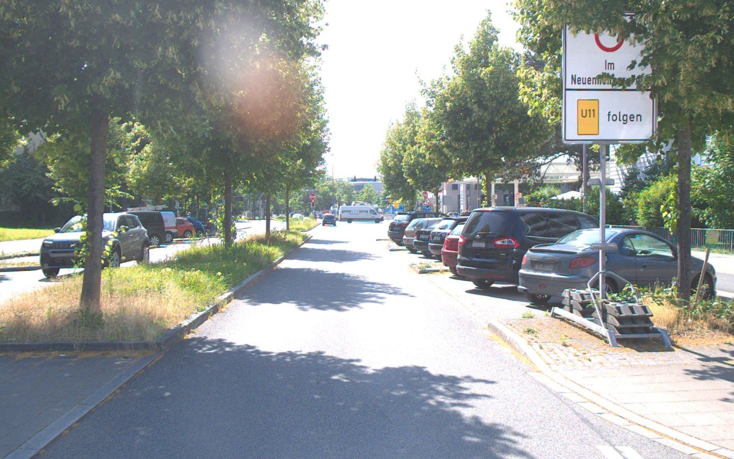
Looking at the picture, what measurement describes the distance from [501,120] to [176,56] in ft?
43.9

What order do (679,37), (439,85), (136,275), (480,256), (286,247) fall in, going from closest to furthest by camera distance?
(679,37) → (136,275) → (480,256) → (439,85) → (286,247)

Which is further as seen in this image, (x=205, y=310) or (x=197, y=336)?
(x=205, y=310)

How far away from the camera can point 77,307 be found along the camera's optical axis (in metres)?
8.13

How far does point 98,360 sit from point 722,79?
8.05 meters

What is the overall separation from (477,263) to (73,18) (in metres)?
8.92

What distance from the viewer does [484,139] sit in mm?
19139

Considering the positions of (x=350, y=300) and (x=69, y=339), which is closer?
(x=69, y=339)

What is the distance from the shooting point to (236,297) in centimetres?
1164

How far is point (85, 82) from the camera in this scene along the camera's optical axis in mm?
7831

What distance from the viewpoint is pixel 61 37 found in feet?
24.3

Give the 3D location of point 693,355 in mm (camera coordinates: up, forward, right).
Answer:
(-1270, 6985, 3442)

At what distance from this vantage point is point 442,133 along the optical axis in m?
20.2

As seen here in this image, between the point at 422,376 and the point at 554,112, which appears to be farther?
the point at 554,112

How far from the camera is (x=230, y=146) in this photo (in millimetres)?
18445

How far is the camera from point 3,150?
1999 centimetres

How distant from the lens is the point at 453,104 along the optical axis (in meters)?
19.1

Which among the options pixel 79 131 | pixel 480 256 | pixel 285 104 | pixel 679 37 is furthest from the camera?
pixel 285 104

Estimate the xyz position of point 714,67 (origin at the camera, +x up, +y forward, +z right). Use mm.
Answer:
(2020, 8609, 4543)

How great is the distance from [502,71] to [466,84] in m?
1.13

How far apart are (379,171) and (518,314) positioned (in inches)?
1340

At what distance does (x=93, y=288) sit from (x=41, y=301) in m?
0.63

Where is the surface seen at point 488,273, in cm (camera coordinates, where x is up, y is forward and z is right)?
(-82, 1313, 242)
